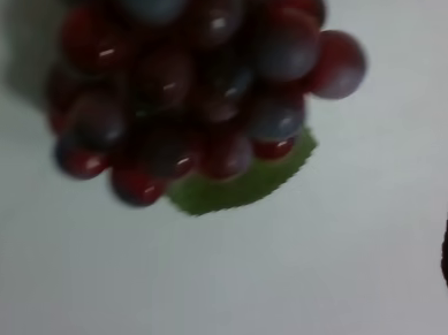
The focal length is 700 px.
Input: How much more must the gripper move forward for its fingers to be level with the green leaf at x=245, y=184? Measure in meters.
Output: Roughly 0.104 m
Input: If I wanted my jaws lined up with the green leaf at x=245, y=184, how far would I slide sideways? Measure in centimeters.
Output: Right: 3.4 cm
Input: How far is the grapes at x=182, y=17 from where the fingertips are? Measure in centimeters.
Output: Roughly 6.7 cm
